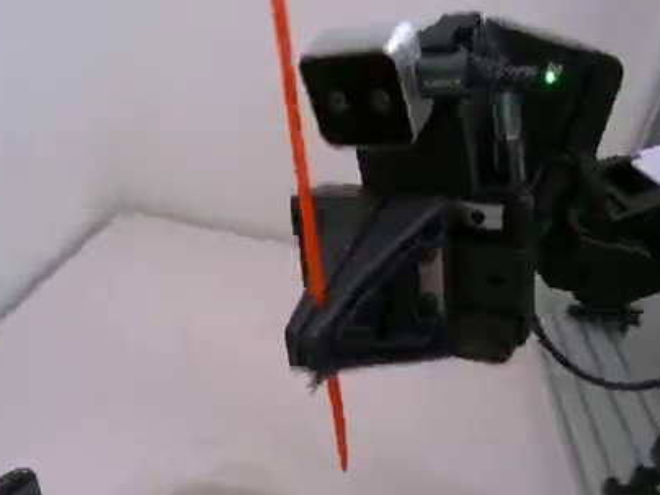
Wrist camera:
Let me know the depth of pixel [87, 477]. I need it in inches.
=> Roughly 22.4 inches from the viewpoint.
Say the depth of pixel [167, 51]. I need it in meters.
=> It's about 0.954 meters away.
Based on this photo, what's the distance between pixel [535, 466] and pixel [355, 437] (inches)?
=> Straight line: 7.8 inches.
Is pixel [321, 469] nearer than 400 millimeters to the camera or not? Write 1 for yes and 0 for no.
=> 0
